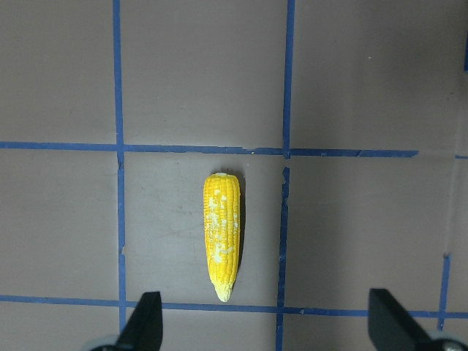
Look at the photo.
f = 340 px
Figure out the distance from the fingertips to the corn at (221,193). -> 0.342 m
